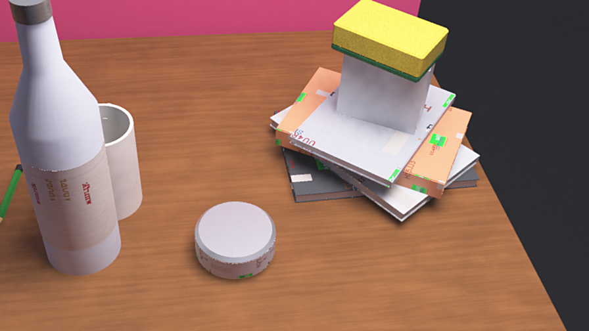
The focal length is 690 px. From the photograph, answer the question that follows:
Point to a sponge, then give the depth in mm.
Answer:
(389,39), 727 mm

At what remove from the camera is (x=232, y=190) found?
0.81 metres

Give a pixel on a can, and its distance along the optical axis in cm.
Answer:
(235,240), 71.4 cm

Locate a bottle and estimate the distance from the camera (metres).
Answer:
[62, 149], 0.594 metres

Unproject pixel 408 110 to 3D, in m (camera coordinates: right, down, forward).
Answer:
(0.131, -0.064, 0.792)

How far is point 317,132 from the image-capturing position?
0.81 meters

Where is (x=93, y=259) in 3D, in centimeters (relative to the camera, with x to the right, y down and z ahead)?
(-20.4, 9.6, 70.1)

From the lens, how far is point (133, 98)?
92.4 centimetres

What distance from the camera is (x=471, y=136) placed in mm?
2078

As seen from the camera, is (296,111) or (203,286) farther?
(296,111)

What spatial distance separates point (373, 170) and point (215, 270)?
0.670 ft

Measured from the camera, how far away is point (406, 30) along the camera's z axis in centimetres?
74.2

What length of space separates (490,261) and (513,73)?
1.71 metres

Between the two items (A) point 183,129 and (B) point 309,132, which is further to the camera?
(A) point 183,129

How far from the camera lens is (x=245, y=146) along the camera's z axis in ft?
2.86

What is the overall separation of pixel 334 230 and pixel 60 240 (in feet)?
0.96

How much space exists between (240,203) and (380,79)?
210mm

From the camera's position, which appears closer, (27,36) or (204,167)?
(27,36)

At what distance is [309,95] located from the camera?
34.35 inches

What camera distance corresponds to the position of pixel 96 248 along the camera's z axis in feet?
2.28
